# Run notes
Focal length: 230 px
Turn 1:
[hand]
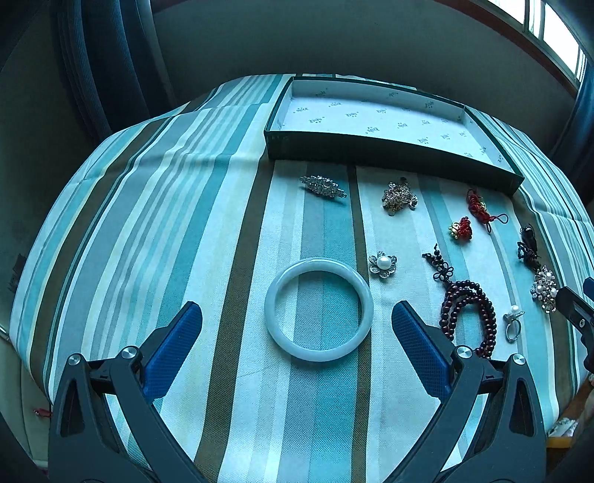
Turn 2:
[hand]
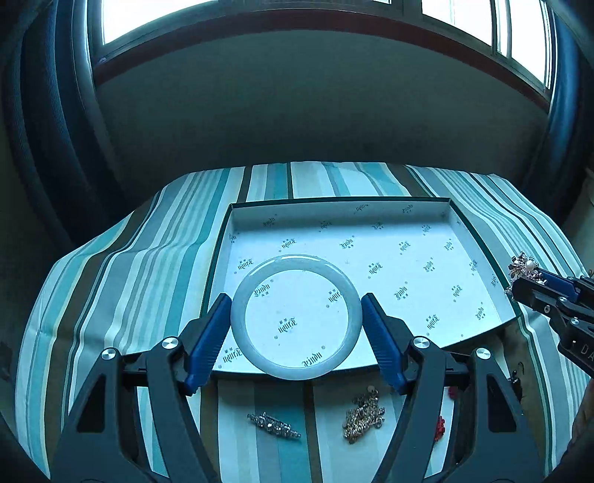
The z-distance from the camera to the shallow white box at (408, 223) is thirty-one centimetres.
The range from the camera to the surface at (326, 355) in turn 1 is twelve centimetres.
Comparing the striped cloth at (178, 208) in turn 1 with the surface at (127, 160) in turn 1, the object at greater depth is the surface at (127, 160) in turn 1.
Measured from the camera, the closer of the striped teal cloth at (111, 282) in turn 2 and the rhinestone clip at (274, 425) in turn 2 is the rhinestone clip.
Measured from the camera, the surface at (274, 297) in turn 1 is fourteen centimetres away.
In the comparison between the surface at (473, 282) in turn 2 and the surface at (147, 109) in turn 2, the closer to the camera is the surface at (473, 282) in turn 2.
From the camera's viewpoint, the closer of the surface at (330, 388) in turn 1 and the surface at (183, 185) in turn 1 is the surface at (330, 388) in turn 1.
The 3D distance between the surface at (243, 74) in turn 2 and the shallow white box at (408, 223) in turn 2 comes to fifty-seven centimetres.
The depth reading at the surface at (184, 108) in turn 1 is forty-four centimetres.
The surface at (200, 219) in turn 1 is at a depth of nineteen centimetres.
